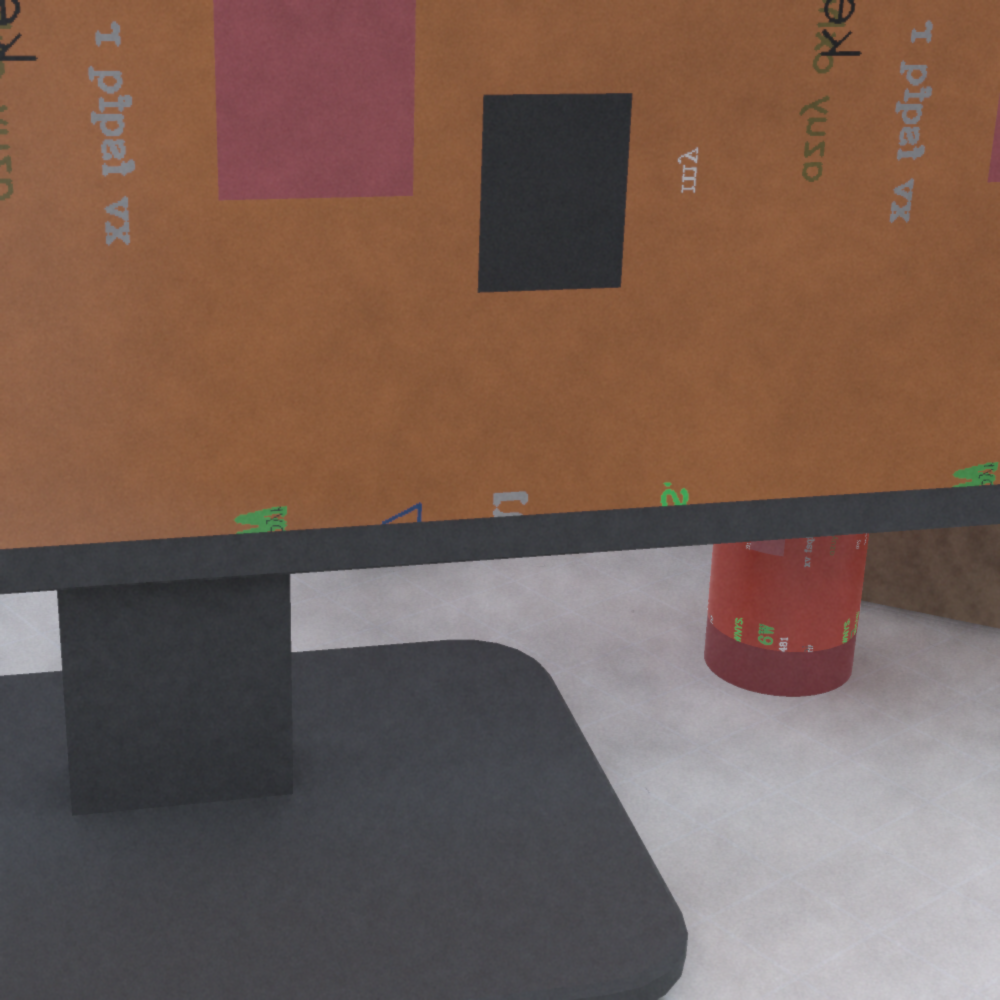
Estimate how far from the lens the point at x=585, y=458 is. Measure in millimetres. A rough figure will do.
Answer:
That's 437 mm.
Where along the depth axis is the point at x=242, y=400, counting from the camera? Measure in millimetres. A rough figure will do.
Answer:
411 mm or so.
Could you tell me how far apart the point at x=199, y=565 and the point at x=784, y=402 really are? Measure in millimetres. A rough figure will do.
Answer:
The distance is about 146 mm.
distance camera the point at x=199, y=565
Measure in millimetres. A rough figure will do.
Answer:
The depth is 425 mm.
